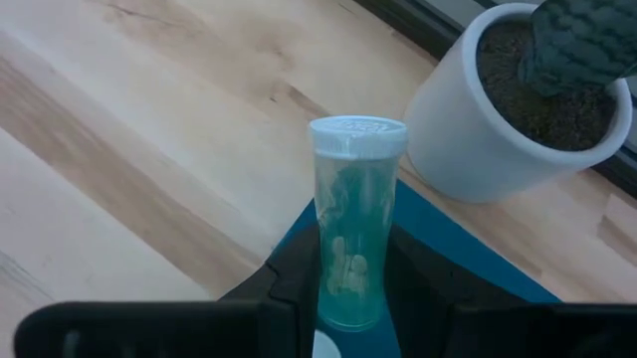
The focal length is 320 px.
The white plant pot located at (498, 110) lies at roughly 0.15 meters from the camera.
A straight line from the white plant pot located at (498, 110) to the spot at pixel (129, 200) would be 0.20 meters long.
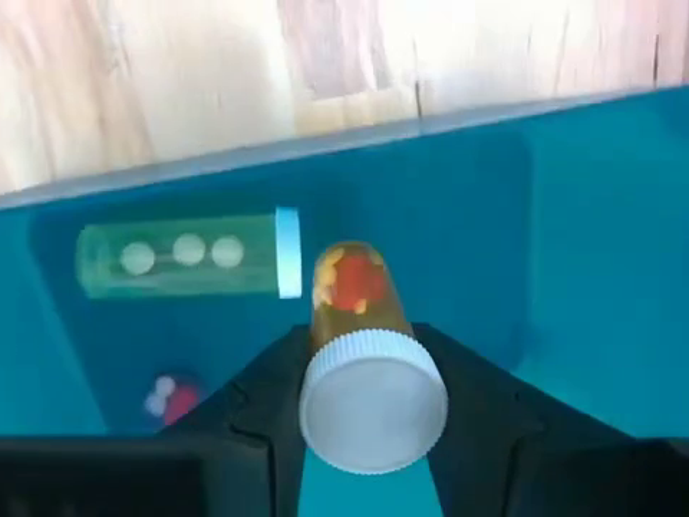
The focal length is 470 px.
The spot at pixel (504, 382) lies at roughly 0.08 meters from the camera.
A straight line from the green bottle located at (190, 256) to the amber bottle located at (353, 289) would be 0.06 meters long.
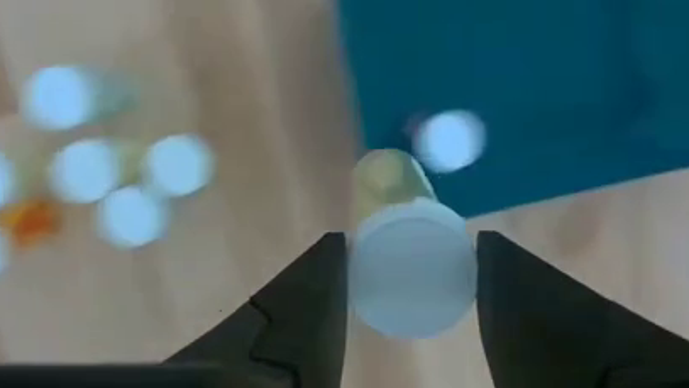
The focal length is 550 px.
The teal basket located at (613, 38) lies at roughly 0.30 meters from the camera.
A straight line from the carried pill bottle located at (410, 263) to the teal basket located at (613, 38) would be 0.26 meters long.
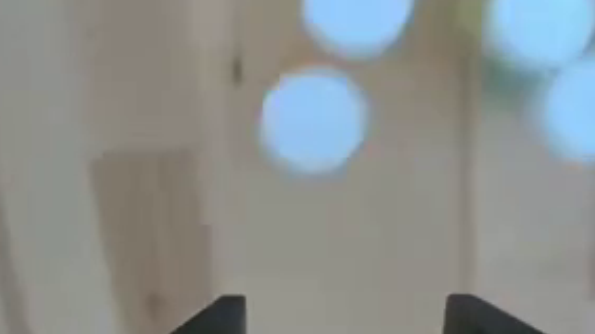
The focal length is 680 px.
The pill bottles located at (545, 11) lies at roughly 0.17 meters from the camera.
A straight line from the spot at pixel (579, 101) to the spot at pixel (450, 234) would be 0.09 meters long.
